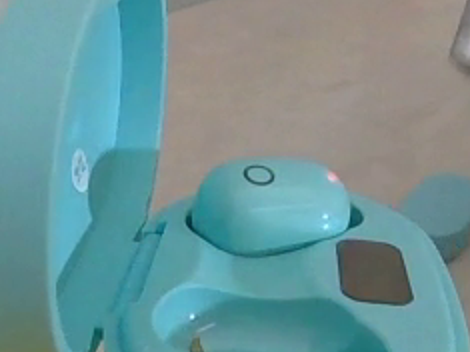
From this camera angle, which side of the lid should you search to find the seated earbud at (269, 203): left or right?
right
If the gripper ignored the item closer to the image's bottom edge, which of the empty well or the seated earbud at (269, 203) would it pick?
the seated earbud
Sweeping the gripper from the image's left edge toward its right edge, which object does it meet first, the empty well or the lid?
the lid
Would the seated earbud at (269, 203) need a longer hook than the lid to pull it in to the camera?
yes
